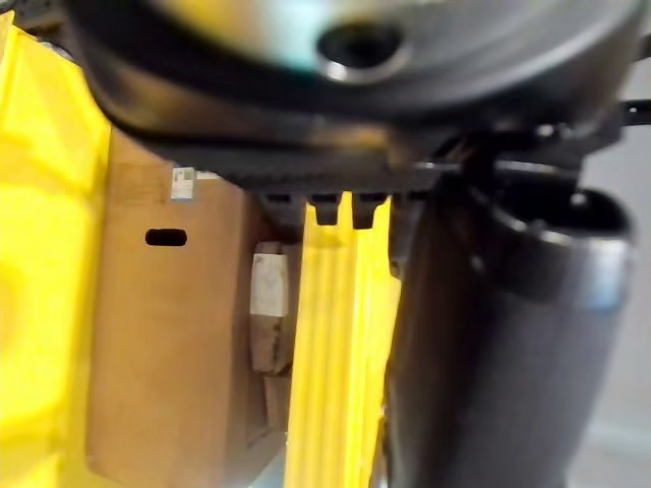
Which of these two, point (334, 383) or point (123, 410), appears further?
point (123, 410)

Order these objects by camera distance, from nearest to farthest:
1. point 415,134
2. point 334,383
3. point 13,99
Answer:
point 415,134, point 334,383, point 13,99

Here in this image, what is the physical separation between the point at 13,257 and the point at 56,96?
26.8cm

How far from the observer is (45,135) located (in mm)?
477

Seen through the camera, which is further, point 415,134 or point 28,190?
point 28,190

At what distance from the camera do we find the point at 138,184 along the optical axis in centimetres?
51.5

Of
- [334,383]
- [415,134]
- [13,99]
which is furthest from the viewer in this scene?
[13,99]

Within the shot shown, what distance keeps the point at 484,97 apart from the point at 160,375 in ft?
1.906

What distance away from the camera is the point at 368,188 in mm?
68

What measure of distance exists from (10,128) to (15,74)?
0.081 m

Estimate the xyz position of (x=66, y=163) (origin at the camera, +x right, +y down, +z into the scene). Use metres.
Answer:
(-0.461, -0.174, 0.508)

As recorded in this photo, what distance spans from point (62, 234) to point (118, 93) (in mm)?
641

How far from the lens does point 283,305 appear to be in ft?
1.400

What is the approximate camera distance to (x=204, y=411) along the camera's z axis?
1.462 feet

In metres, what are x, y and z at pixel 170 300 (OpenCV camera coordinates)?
(-0.273, 0.056, 0.491)

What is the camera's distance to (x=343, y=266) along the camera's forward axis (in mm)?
222

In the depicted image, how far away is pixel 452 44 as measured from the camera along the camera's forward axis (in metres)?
0.039

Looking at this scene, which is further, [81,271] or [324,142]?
[81,271]

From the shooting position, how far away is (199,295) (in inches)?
18.22

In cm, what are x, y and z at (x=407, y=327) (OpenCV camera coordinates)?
(1.4, 1.3, 6.4)

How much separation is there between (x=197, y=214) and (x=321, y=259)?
0.324 meters

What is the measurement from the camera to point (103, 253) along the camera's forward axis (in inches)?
21.91

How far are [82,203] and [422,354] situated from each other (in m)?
0.680
